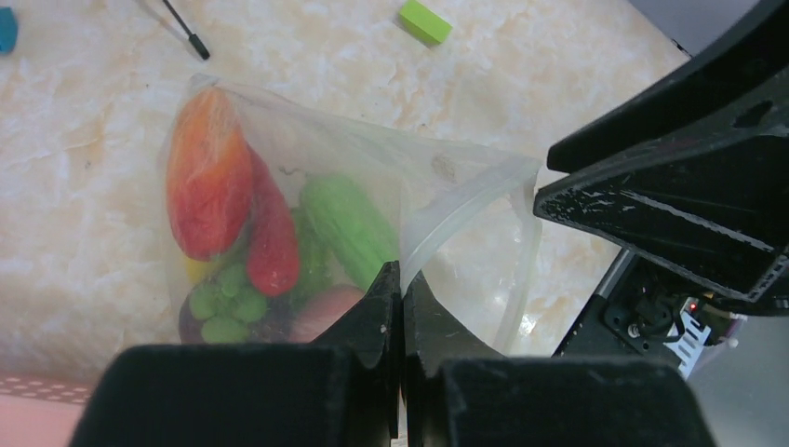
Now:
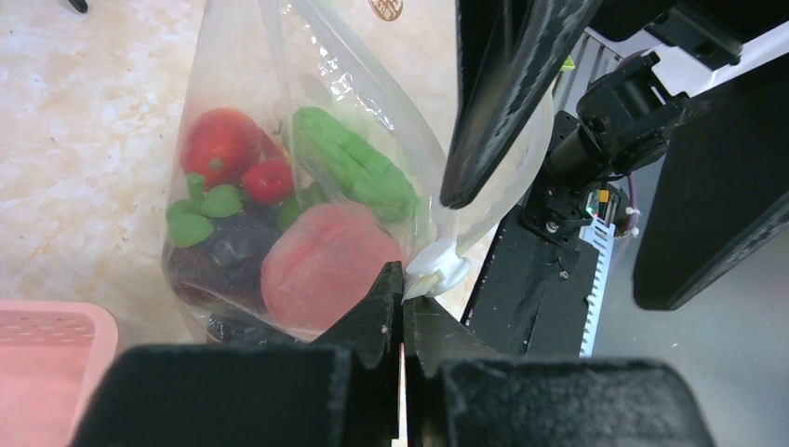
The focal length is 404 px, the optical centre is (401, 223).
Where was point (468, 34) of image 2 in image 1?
moved
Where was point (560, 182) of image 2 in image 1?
[658, 281]
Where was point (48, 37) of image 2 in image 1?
[176, 90]
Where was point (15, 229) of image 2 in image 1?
[150, 290]
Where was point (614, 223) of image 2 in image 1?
[710, 326]
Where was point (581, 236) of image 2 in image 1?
[665, 340]
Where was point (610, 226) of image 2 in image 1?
[705, 330]
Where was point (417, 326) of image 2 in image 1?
on the gripper
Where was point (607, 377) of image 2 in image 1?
on the gripper
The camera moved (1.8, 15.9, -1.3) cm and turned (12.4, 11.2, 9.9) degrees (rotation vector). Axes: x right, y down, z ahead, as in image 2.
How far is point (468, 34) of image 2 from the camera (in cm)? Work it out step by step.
In image 1: it moved, so can't triangulate
Depth by eye ≈ 11.1 cm
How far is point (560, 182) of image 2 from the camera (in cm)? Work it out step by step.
In image 1: (658, 281)
Lens distortion: small
Corrected for the turn = (658, 281) rotated by (-12.4, -11.2, -9.9) degrees = (579, 327)
Disparity in y = 327 − 182 = 145 px
Pixels from centre = 327 − 223 = 104 px
Depth = (focal length × move down − pixels from centre × move ahead) ÷ disparity = (404 × 15.9 − 104 × (-1.3)) ÷ 145 = (6423.6 − (-135.2)) ÷ 145 = 6558.8 ÷ 145 = 45.2 cm
